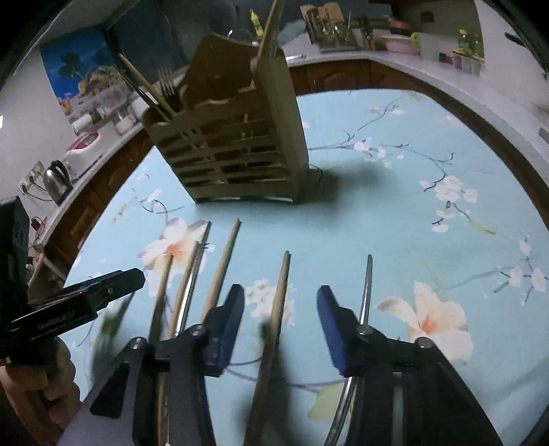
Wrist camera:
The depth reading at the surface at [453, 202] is 0.149m.
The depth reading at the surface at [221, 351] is 0.071m.
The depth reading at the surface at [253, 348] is 0.128m.
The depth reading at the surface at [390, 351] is 0.065m.
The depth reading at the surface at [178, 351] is 0.065m.
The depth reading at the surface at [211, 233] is 0.211m.
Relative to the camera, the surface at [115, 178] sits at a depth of 0.901m.
